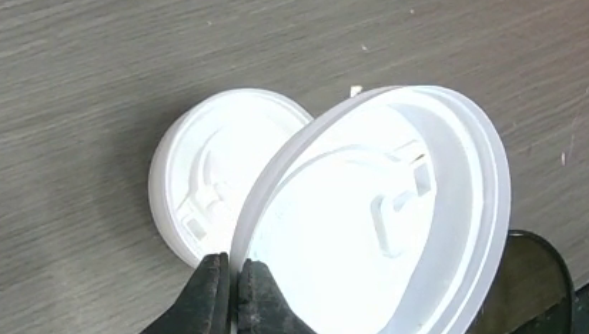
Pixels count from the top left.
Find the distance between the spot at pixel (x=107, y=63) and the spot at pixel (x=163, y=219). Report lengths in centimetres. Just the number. 8.1
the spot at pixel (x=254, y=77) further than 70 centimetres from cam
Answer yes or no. no
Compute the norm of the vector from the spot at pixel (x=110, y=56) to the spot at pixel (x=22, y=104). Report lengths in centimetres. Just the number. 4.9
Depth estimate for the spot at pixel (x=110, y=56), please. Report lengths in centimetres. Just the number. 29.9
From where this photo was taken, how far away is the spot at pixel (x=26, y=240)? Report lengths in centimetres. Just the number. 27.6
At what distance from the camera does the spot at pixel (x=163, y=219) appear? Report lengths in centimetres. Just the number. 29.2
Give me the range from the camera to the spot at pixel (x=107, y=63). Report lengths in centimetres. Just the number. 29.9
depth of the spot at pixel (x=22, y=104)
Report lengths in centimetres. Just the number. 27.8
